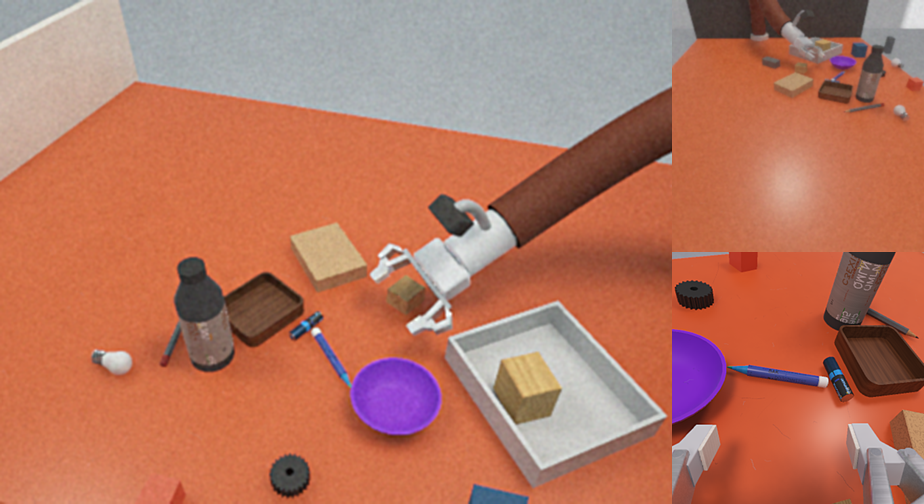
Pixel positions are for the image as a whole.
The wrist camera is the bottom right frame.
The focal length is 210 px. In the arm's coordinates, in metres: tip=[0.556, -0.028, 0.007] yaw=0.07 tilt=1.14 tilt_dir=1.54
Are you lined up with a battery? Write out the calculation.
Battery: at (838, 379)
Where the gripper would land, going straight down: (774, 465)
Error right in the image ≈ 0.056 m
Error up in the image ≈ 0.081 m
Image right, in the arm's axes = (cos(yaw), sin(yaw)) = (cos(0.07), sin(0.07)) = (0.998, 0.070)
Image up, in the arm's axes = (-sin(yaw), cos(yaw)) = (-0.070, 0.998)
Move = error right × image right + error up × image up = 0.056 × (0.998, 0.070) + 0.081 × (-0.070, 0.998) = (0.050, 0.085) m
New position = tip + move = (0.556, -0.028) + (0.050, 0.085) = (0.606, 0.057) m
Distance to move = √(0.050² + 0.085²) = 0.099 m
Lined up (within 0.02 m)? 0.099 ≥ 0.02, so no
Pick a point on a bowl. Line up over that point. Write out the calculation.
Bowl: at (672, 376)
Where the gripper would land, going straight down: (774, 465)
Error right in the image ≈ -0.093 m
Error up in the image ≈ 0.069 m
Image right, in the arm's axes = (cos(yaw), sin(yaw)) = (cos(0.07), sin(0.07)) = (0.998, 0.070)
Image up, in the arm's axes = (-sin(yaw), cos(yaw)) = (-0.070, 0.998)
Move = error right × image right + error up × image up = -0.093 × (0.998, 0.070) + 0.069 × (-0.070, 0.998) = (-0.098, 0.062) m
New position = tip + move = (0.556, -0.028) + (-0.098, 0.062) = (0.458, 0.034) m
Distance to move = √((-0.098)² + 0.062²) = 0.116 m
Lined up to begin with (within 0.02 m)? 0.116 ≥ 0.02, so no
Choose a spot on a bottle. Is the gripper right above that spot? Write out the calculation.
Bottle: at (855, 286)
Where the gripper would land, going straight down: (774, 465)
Error right in the image ≈ 0.073 m
Error up in the image ≈ 0.181 m
Image right, in the arm's axes = (cos(yaw), sin(yaw)) = (cos(0.07), sin(0.07)) = (0.998, 0.070)
Image up, in the arm's axes = (-sin(yaw), cos(yaw)) = (-0.070, 0.998)
Move = error right × image right + error up × image up = 0.073 × (0.998, 0.070) + 0.181 × (-0.070, 0.998) = (0.060, 0.186) m
New position = tip + move = (0.556, -0.028) + (0.060, 0.186) = (0.616, 0.158) m
Distance to move = √(0.060² + 0.186²) = 0.195 m
Lined up (within 0.02 m)? 0.195 ≥ 0.02, so no
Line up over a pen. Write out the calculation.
Pen: at (782, 375)
Where the gripper would land, going straight down: (774, 465)
Error right in the image ≈ 0.001 m
Error up in the image ≈ 0.081 m
Image right, in the arm's axes = (cos(yaw), sin(yaw)) = (cos(0.07), sin(0.07)) = (0.998, 0.070)
Image up, in the arm's axes = (-sin(yaw), cos(yaw)) = (-0.070, 0.998)
Move = error right × image right + error up × image up = 0.001 × (0.998, 0.070) + 0.081 × (-0.070, 0.998) = (-0.005, 0.081) m
New position = tip + move = (0.556, -0.028) + (-0.005, 0.081) = (0.551, 0.053) m
Distance to move = √((-0.005)² + 0.081²) = 0.081 m
Lined up to begin with (within 0.02 m)? 0.081 ≥ 0.02, so no
